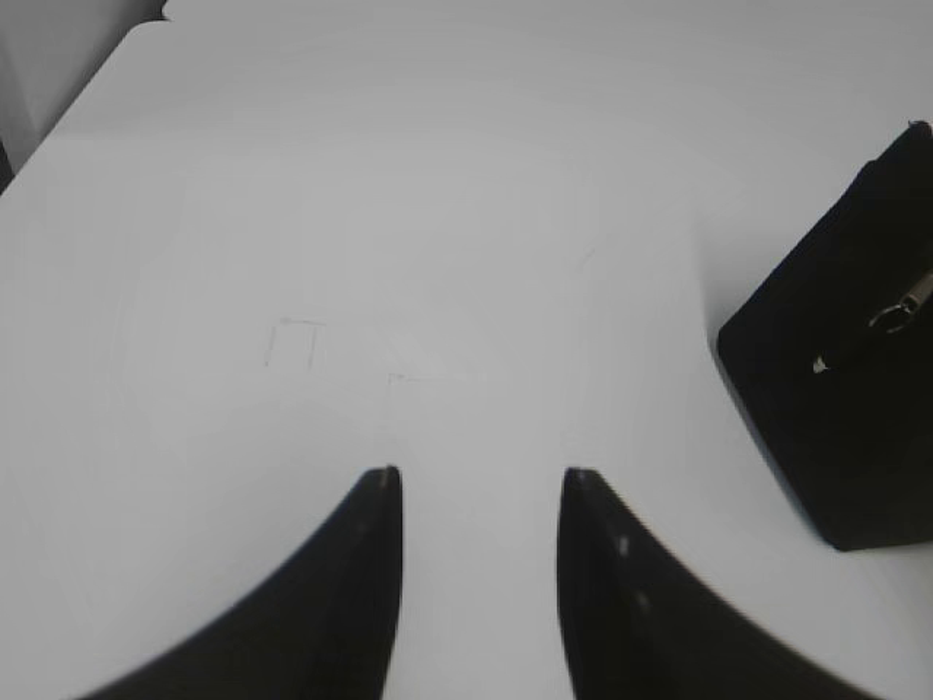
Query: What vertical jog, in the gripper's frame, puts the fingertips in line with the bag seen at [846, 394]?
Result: 0.059 m down.
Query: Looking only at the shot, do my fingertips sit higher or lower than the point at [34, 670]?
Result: Higher.
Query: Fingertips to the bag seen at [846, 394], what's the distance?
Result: 0.240 m.
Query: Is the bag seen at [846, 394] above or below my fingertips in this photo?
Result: Above.
